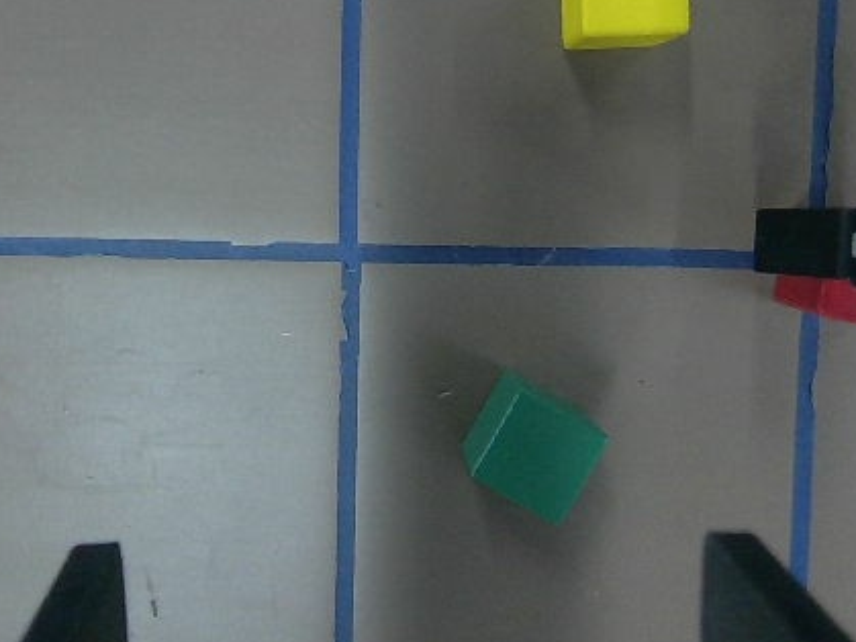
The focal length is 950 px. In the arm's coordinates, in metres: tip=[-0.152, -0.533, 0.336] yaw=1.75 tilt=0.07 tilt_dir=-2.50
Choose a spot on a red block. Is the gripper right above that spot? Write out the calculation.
Red block: pixel (828, 297)
Going straight down, the gripper lands at: (377, 300)
Error right in the picture: about 0.210 m
Error up in the picture: about 0.006 m
Picture right, in the arm's axes = (cos(yaw), sin(yaw)) = (cos(1.75), sin(1.75)) = (-0.178, 0.984)
Picture up, in the arm's axes = (-sin(yaw), cos(yaw)) = (-0.984, -0.178)
Move = error right * picture right + error up * picture up = 0.210 * (-0.178, 0.984) + 0.006 * (-0.984, -0.178) = (-0.043, 0.206) m
Target = tip + move = (-0.152, -0.533) + (-0.043, 0.206) = (-0.195, -0.327) m
Distance to move = sqrt((-0.043)^2 + 0.206^2) = 0.210 m
Lined up (within 0.02 m)? 0.210 >= 0.02, so no
